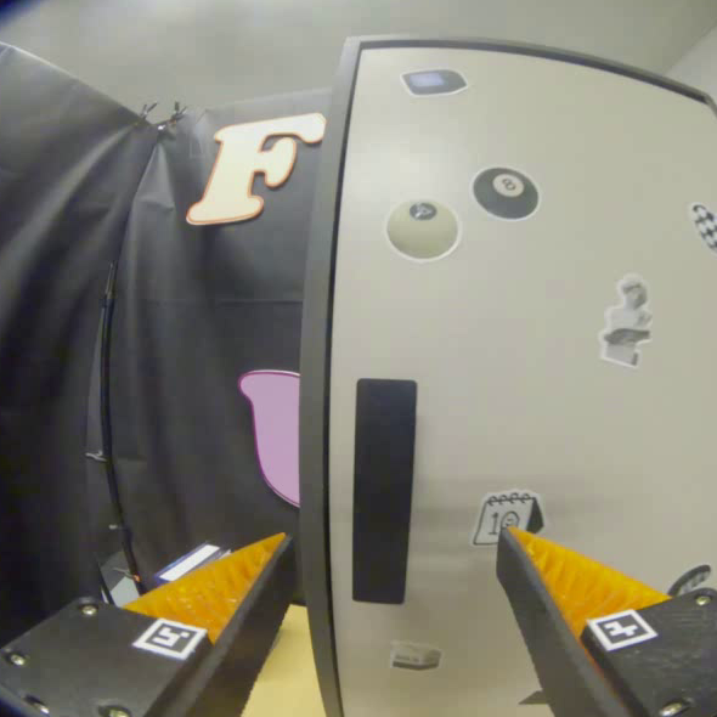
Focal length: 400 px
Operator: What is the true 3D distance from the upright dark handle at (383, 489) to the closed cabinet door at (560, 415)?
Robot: 11.0 cm
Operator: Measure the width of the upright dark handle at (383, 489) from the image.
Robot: 3.3 cm
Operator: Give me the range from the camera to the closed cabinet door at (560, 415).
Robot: 20.9 cm
